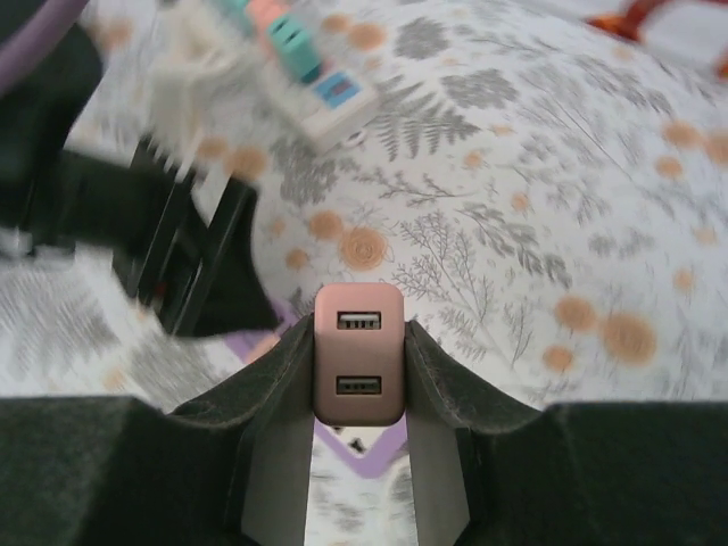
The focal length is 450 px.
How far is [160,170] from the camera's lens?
0.837 feet

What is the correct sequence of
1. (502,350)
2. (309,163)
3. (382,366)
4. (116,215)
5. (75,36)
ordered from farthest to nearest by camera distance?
(309,163)
(502,350)
(116,215)
(75,36)
(382,366)

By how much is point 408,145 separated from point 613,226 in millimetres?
191

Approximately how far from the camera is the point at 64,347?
14.62 inches

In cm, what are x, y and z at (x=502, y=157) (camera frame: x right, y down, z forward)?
(12.3, -10.3, 40.4)

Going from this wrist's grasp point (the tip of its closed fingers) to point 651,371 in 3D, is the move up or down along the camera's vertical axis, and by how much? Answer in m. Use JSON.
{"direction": "down", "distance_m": 0.054}

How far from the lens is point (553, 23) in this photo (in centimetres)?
46.1

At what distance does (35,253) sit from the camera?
0.24 metres

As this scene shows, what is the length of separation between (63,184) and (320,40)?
1.154 feet

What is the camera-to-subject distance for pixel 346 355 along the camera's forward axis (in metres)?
0.11

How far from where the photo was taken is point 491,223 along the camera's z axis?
0.38 metres

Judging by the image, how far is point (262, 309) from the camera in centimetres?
30.5

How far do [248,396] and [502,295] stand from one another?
301 millimetres

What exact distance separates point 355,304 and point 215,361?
0.864ft

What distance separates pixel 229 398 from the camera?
0.264ft

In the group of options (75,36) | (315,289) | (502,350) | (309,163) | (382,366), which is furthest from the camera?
(309,163)

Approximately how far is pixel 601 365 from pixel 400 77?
323mm

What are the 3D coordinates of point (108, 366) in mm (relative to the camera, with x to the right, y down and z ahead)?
(-210, 78, 361)

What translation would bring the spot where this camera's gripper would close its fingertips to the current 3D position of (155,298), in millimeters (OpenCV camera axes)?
(-121, -3, 110)

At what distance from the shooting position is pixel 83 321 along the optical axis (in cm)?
37.9

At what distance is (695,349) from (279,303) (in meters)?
0.32

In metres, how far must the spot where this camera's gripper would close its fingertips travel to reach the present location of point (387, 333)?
0.03

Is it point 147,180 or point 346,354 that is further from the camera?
point 147,180

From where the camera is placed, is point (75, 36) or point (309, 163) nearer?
point (75, 36)

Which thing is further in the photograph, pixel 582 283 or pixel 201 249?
pixel 582 283

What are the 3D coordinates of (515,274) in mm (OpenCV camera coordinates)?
(120, 3, 360)

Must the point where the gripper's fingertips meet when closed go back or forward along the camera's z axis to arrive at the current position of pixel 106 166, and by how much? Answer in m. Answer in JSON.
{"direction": "forward", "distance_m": 0.086}
